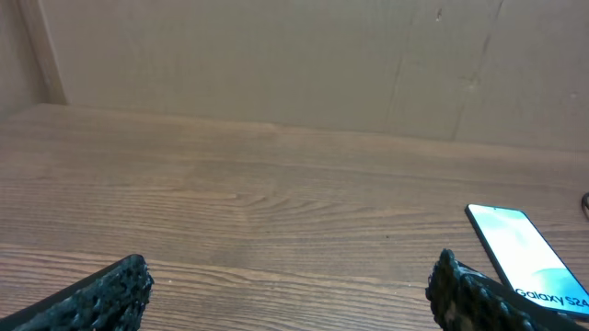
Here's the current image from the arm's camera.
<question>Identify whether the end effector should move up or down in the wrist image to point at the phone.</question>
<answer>down</answer>
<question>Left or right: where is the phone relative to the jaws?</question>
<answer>right</answer>
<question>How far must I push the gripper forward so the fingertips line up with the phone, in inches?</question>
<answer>roughly 6.5 in</answer>
